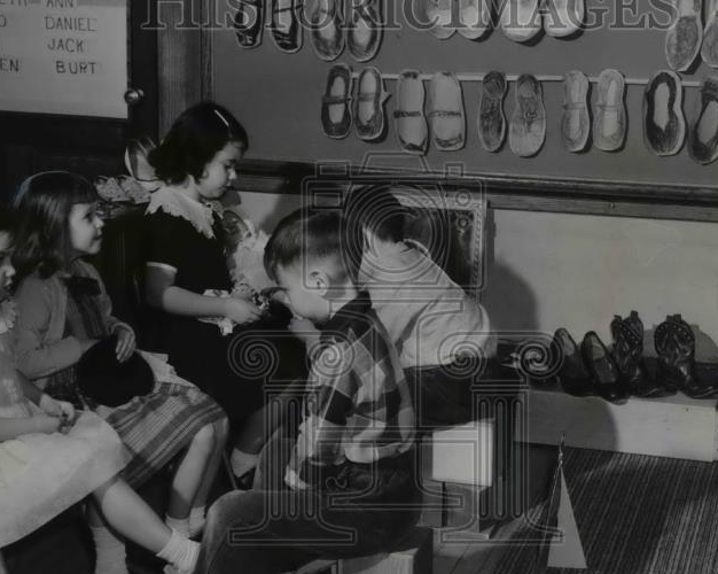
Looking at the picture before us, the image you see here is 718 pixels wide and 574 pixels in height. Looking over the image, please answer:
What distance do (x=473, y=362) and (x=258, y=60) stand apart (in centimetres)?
75

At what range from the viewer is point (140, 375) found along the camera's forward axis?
8.40 feet

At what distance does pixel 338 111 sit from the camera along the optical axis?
8.70 feet

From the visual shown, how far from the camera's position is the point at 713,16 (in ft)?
8.43

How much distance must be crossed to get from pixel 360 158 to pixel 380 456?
24.3 inches

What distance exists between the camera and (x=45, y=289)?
8.15 feet

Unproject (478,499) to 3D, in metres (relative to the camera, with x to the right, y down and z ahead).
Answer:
(0.24, 0.43, 2.63)

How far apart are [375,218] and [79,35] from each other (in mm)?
684

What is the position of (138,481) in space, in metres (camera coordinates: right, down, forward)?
(-0.43, 0.38, 2.53)

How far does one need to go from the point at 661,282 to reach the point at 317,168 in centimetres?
77

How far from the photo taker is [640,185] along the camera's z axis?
2.73 metres

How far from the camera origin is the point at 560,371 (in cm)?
280

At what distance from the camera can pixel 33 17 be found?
2522 mm

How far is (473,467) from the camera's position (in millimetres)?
2581

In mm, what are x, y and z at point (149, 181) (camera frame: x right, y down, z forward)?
(-421, -211, 2598)

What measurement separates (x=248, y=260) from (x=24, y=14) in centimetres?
65

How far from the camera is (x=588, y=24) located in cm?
256

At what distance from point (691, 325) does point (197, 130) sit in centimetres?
112
